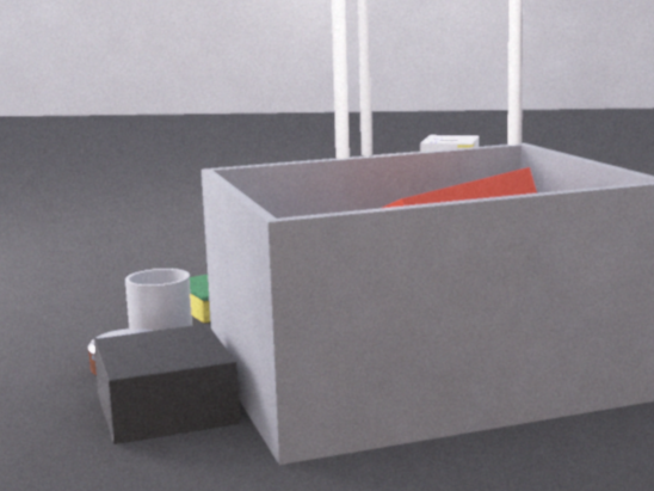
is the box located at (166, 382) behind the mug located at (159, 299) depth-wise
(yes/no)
No

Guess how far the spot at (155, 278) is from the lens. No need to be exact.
The z-distance from the camera to the spot at (155, 278) is 126 cm.

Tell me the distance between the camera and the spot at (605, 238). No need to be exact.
The spot at (605, 238) sits 95 cm from the camera.

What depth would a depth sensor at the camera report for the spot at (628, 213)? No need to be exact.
In this image, the depth of the spot at (628, 213) is roughly 95 cm.

